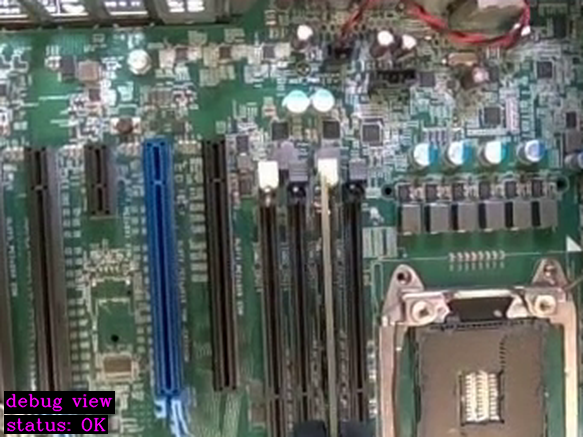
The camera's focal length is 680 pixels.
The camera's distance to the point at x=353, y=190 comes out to 236 mm.
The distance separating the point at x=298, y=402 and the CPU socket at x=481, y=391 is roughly 70 mm.
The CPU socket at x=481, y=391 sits 253 mm from the camera.
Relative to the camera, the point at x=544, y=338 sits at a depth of 255 mm.
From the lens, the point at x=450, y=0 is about 240 mm away.
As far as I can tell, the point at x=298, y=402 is 245 mm from the camera.
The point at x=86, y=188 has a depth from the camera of 235 mm.
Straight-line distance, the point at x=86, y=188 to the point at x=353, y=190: 93 mm.
